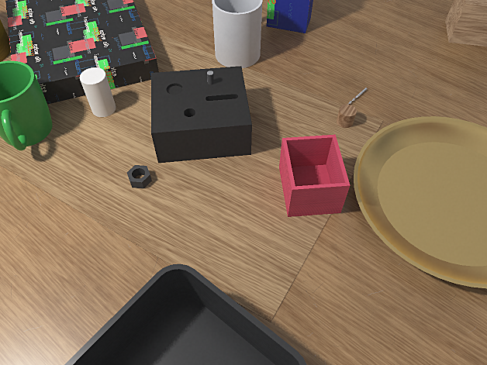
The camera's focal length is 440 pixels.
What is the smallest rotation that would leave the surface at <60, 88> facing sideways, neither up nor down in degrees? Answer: 0
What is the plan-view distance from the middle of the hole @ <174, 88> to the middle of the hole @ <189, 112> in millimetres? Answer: 48
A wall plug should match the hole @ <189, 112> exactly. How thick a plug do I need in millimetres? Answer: 15
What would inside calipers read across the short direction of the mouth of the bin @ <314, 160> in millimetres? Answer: 55
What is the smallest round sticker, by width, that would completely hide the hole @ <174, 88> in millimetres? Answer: 21
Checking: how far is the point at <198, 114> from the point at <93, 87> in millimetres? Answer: 150
